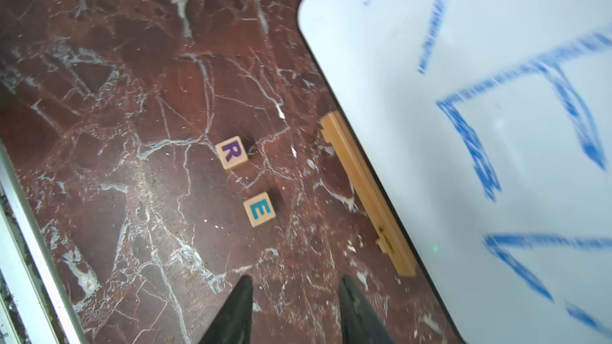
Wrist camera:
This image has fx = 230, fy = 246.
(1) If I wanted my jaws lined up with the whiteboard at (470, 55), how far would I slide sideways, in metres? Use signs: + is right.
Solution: 0.127
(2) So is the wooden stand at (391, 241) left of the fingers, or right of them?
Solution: right
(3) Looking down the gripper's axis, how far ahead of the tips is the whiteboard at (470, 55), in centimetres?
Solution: 11.9
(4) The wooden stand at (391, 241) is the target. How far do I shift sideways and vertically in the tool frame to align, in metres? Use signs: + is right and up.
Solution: [0.105, -0.103]
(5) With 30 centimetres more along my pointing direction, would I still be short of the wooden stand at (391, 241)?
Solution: No.
